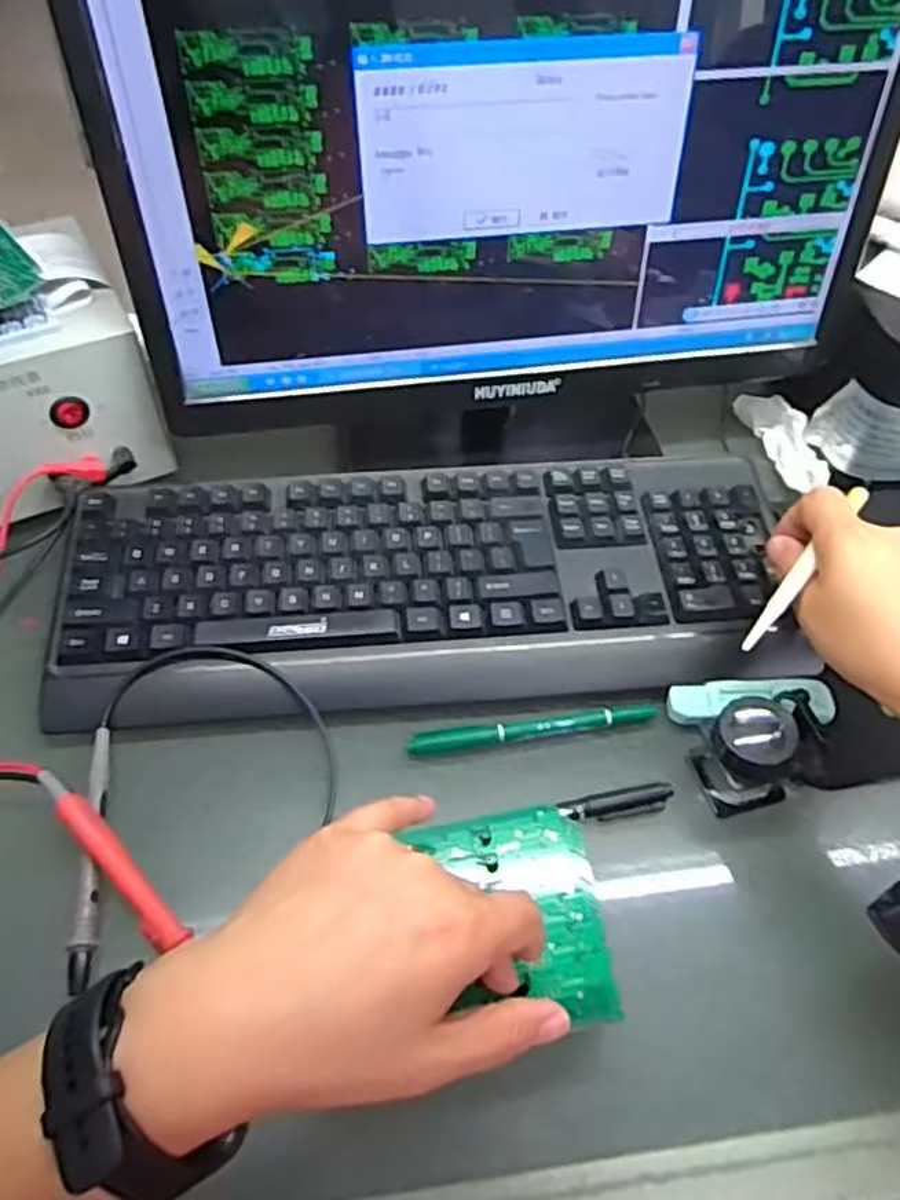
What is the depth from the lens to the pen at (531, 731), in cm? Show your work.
Edges: (405, 747), (657, 709)
True span parallel to the image plane ≈ 14.1 cm
Span in pixels = √((657 − 405)² + (747 − 709)²) = 255 px
Focal length ≈ 810 px
Depth = focal length × true span ÷ span in pixels = 810 × 14.1 ÷ 255 = 44.8 cm
